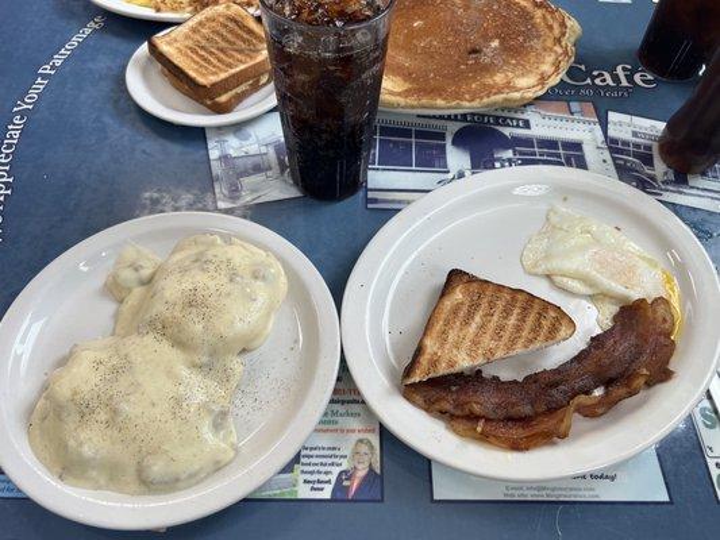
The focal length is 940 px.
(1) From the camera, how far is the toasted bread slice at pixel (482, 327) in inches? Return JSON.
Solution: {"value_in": 23.7}
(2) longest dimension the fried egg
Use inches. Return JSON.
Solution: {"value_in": 4.3}
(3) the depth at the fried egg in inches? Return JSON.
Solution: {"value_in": 25.2}
